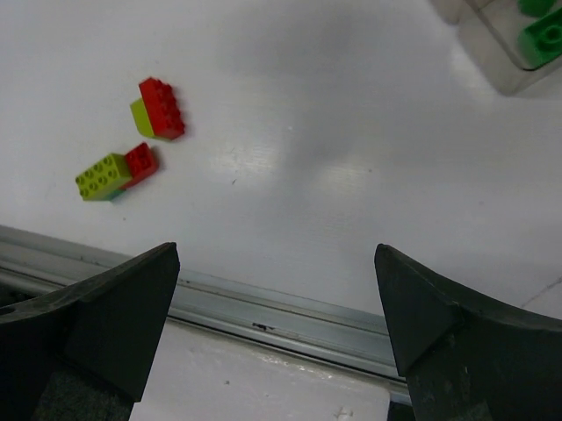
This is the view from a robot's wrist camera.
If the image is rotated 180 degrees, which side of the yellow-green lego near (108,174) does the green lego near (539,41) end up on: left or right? Left.
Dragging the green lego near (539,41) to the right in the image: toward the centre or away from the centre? Away from the centre.
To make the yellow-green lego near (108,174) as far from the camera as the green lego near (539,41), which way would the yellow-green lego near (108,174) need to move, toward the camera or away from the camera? Toward the camera.
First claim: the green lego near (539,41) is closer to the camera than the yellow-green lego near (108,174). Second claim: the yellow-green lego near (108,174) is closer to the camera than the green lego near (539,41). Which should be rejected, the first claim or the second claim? The second claim.
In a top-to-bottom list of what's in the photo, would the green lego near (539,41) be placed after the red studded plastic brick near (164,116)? No.
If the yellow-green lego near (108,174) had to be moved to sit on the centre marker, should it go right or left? Right.
